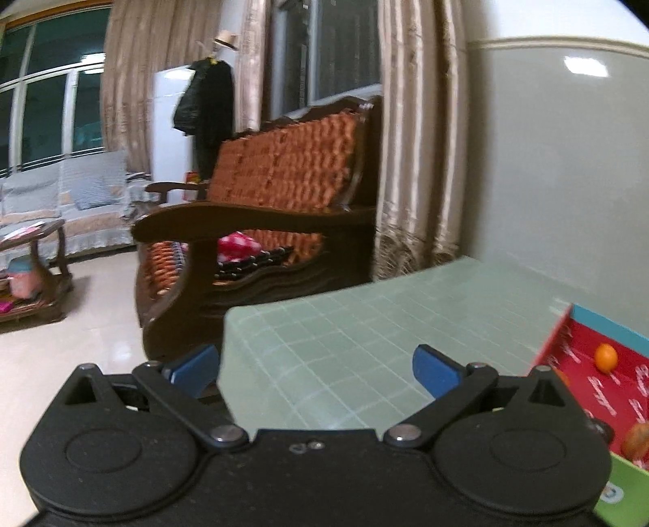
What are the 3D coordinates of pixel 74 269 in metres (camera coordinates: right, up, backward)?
(-1.948, 0.031, -1.837)

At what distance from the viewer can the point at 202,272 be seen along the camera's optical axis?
58.3 centimetres

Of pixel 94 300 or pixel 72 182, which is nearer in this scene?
pixel 94 300

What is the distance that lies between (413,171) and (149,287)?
2.218ft

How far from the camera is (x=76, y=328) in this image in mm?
1112

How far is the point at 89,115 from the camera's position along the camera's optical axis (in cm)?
223.5

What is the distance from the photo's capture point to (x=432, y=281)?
47.4 centimetres

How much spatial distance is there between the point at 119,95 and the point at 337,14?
2.58m

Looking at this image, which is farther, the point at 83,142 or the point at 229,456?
the point at 83,142

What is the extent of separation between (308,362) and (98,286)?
190.5 centimetres

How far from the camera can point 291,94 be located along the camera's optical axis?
1.57 meters

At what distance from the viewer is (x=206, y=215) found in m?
0.53

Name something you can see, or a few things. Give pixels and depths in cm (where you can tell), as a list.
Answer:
- box (556, 339)
- wooden armchair (260, 227): 59.9 cm

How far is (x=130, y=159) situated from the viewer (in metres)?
2.52

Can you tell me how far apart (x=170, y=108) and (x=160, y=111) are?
0.12m

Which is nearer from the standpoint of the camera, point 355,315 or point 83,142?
point 355,315

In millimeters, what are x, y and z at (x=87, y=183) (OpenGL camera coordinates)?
(-2169, 848, -2129)

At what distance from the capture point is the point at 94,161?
7.195 feet
